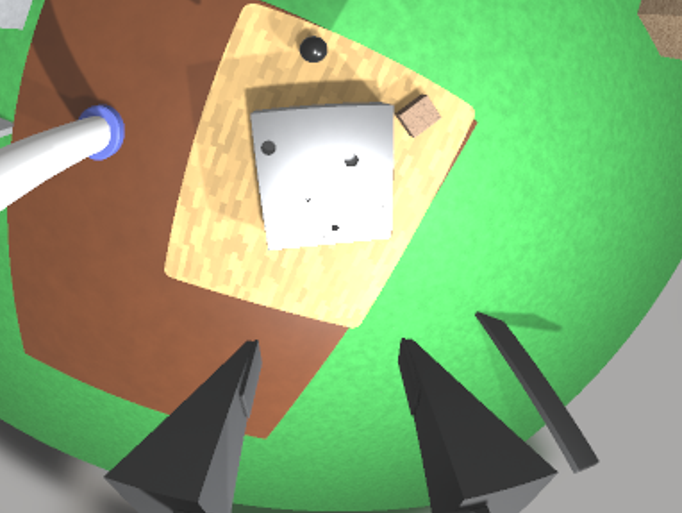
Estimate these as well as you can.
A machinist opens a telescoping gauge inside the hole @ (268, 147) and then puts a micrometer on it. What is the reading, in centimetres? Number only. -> 2.1
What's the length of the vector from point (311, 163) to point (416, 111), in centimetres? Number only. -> 18.1
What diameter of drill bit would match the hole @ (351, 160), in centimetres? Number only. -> 2.0
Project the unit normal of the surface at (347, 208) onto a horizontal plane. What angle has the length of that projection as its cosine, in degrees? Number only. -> 90
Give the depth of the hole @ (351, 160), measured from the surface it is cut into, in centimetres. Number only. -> 1.5
